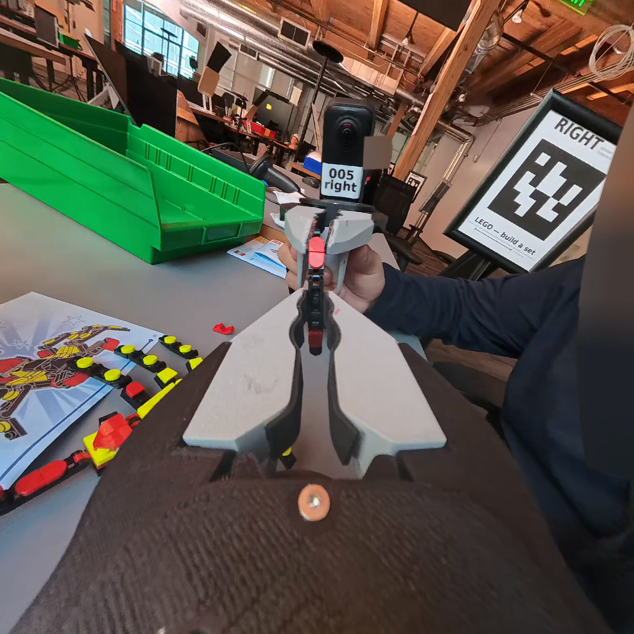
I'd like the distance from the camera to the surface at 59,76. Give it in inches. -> 149.9 in
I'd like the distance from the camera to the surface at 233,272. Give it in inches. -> 14.2 in
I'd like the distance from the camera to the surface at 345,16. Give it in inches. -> 194.7 in
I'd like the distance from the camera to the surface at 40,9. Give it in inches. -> 114.1 in
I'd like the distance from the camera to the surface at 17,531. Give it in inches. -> 4.3 in
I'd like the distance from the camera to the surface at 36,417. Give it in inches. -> 5.4 in
